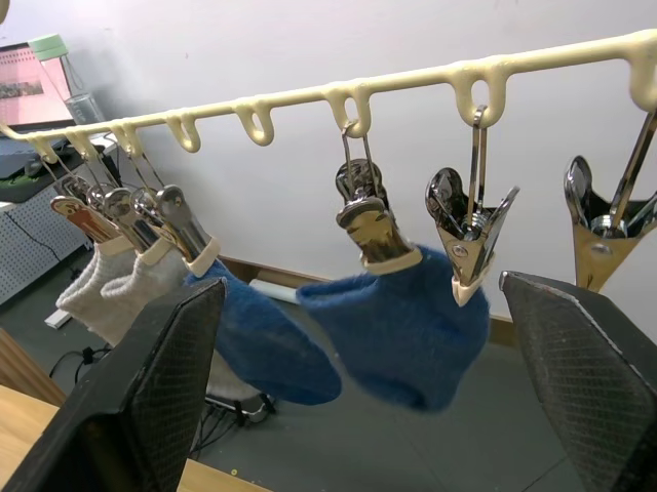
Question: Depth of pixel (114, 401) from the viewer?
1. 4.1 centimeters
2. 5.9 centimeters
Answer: 2.

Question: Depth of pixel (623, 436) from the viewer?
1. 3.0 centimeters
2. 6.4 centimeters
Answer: 2.

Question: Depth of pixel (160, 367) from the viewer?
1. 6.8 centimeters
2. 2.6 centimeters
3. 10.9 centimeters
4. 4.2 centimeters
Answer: 1.

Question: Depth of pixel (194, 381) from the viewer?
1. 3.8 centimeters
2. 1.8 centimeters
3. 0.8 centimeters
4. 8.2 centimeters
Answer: 4.

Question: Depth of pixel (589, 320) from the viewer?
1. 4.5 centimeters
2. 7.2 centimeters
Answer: 2.

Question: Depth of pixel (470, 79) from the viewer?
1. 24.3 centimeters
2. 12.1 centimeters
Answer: 2.

